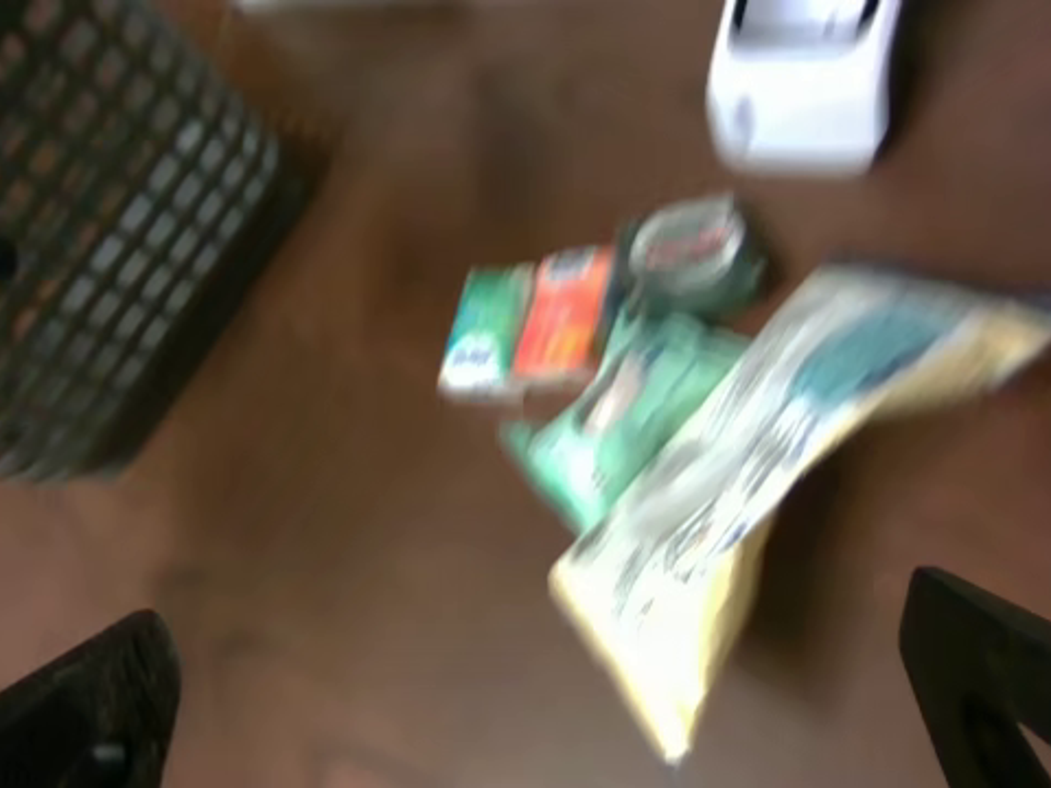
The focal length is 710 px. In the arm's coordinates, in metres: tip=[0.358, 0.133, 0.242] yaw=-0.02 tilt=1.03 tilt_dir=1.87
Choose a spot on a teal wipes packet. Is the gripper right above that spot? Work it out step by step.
Teal wipes packet: at (671, 357)
Where the gripper would land: (804, 750)
Error right in the image: about -0.026 m
Error up in the image: about 0.174 m
Image right, in the arm's axes = (cos(yaw), sin(yaw)) = (cos(-0.02), sin(-0.02)) = (1.000, -0.020)
Image up, in the arm's axes = (-sin(yaw), cos(yaw)) = (0.020, 1.000)
Move = error right * image right + error up * image up = -0.026 * (1.000, -0.020) + 0.174 * (0.020, 1.000) = (-0.023, 0.175) m
Goal = tip + move = (0.358, 0.133) + (-0.023, 0.175) = (0.335, 0.308) m
Length of the move = sqrt((-0.023)^2 + 0.175^2) = 0.177 m
Lined up (within 0.02 m)? 0.177 >= 0.02, so no
